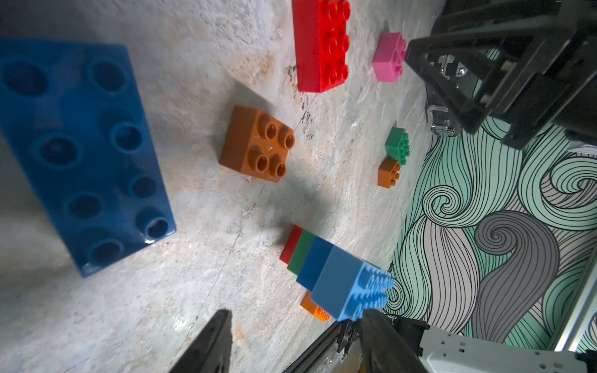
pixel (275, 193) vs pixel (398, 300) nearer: Pixel (275, 193)
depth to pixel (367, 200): 36cm
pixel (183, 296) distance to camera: 13cm
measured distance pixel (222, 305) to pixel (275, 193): 8cm
